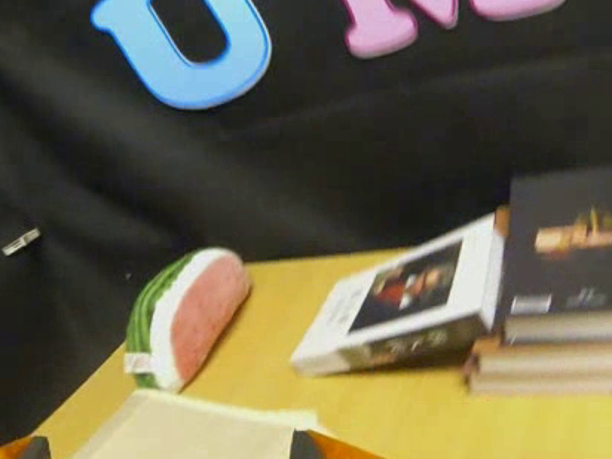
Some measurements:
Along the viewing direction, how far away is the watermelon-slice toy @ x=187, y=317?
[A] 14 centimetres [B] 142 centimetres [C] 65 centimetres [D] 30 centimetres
C
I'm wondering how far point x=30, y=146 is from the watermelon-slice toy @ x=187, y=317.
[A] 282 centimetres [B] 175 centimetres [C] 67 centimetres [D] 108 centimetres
C
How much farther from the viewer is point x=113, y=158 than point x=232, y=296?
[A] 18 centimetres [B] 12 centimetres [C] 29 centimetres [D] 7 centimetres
A
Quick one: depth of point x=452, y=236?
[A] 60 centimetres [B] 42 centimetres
A
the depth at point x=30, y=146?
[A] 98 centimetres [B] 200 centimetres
A
